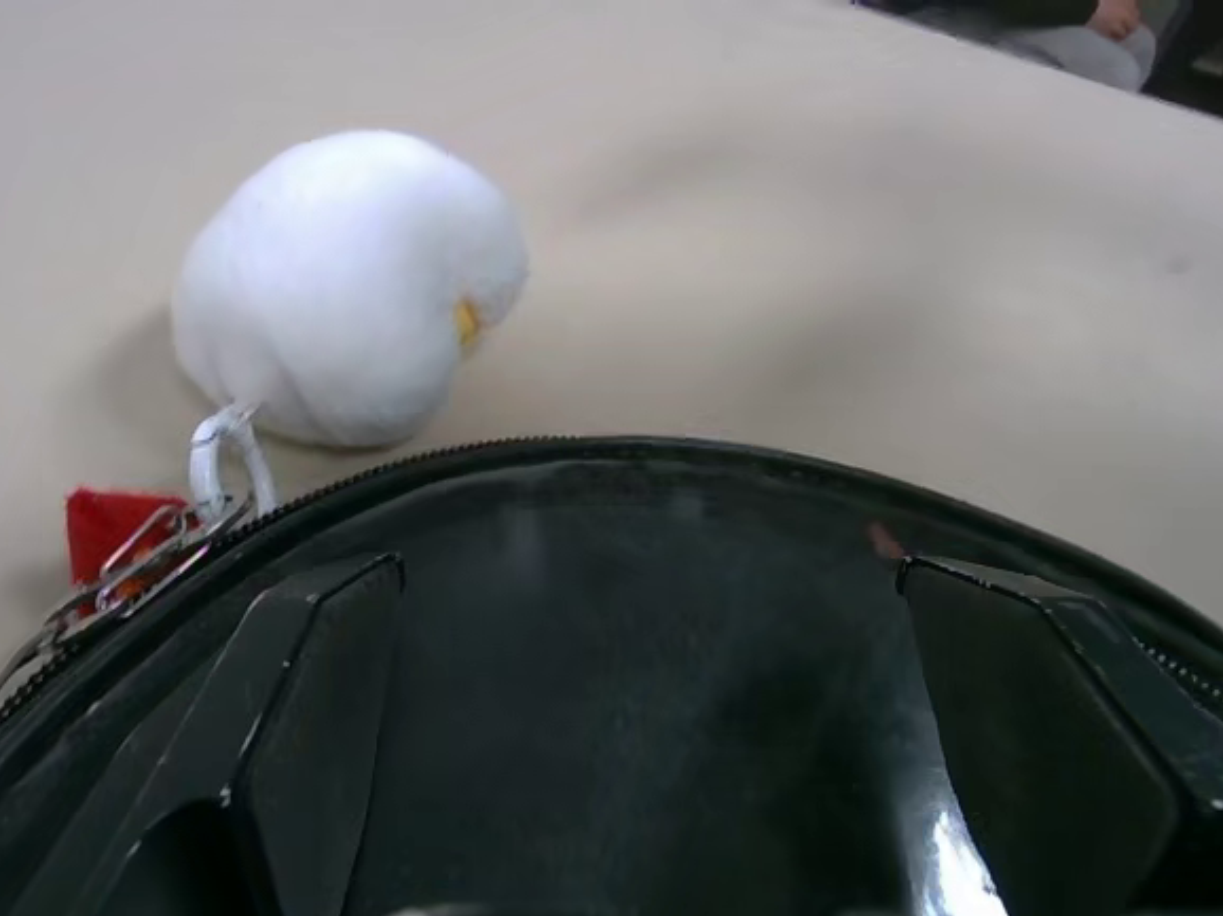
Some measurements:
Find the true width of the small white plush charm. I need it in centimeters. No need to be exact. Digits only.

5

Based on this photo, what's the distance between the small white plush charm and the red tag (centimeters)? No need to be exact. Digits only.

5

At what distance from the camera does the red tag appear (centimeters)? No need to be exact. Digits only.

12

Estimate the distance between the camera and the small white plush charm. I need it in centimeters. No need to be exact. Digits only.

14

